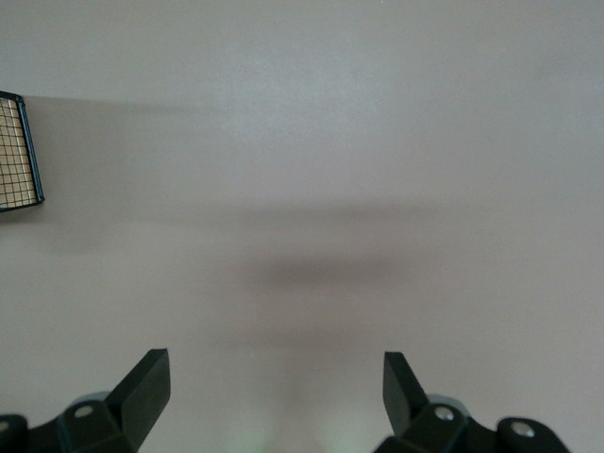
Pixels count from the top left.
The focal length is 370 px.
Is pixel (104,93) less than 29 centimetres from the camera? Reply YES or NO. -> NO
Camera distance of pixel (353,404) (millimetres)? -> Close to 625 millimetres.
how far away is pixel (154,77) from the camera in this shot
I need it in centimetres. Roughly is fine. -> Maybe 51 centimetres.
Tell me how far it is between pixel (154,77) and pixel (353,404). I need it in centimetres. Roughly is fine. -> Approximately 61 centimetres.
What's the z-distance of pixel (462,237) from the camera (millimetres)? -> Close to 560 millimetres.
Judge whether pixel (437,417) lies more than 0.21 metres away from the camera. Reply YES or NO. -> NO
